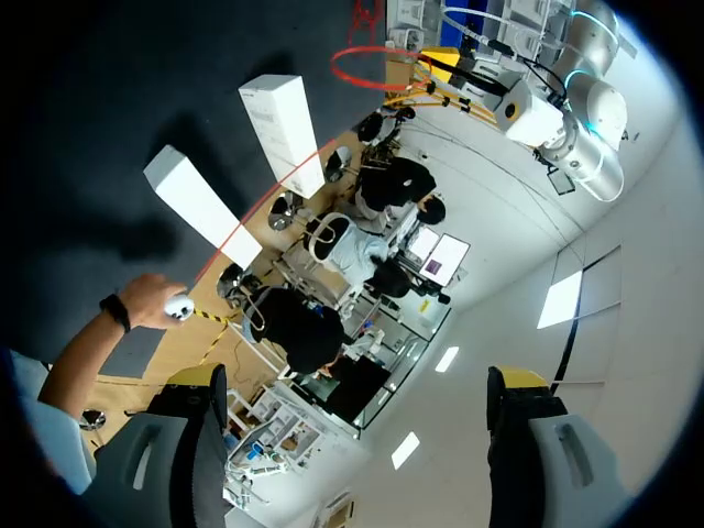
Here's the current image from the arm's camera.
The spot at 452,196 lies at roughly 296.0 cm from the camera.
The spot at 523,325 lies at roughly 235.8 cm from the camera.
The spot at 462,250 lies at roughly 245.8 cm from the camera.
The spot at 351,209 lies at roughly 230.3 cm from the camera.
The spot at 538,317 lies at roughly 207.5 cm from the camera.
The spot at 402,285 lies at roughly 145.4 cm from the camera.
